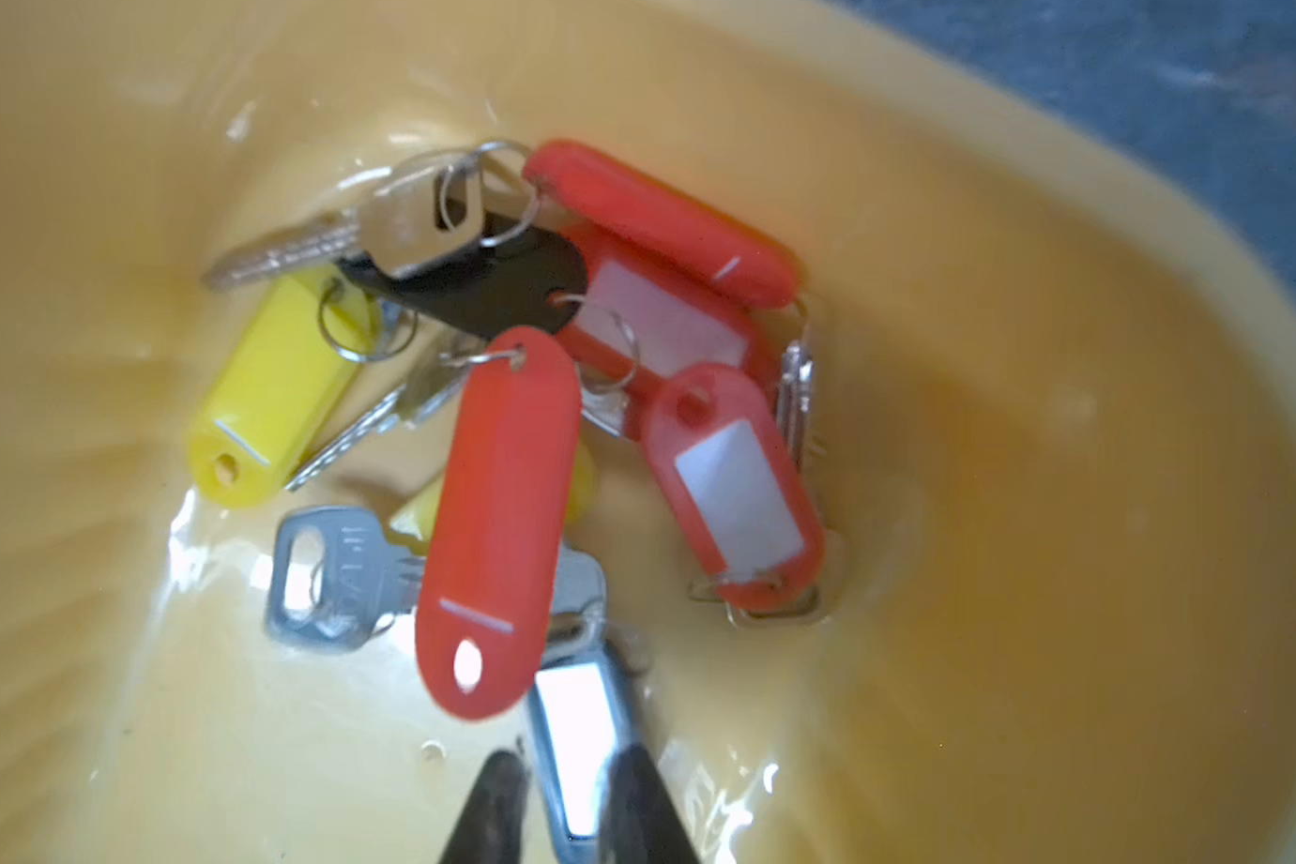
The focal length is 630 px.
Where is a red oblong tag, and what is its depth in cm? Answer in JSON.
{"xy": [596, 185], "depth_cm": 10.0}
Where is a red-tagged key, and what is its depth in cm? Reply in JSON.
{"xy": [495, 540], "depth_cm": 8.7}
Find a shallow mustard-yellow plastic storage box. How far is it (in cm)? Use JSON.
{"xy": [20, 760], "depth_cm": 12.5}
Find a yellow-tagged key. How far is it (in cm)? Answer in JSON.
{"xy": [282, 380], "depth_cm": 12.0}
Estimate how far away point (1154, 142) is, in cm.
11.6
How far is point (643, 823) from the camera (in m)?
0.076
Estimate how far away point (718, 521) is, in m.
0.115
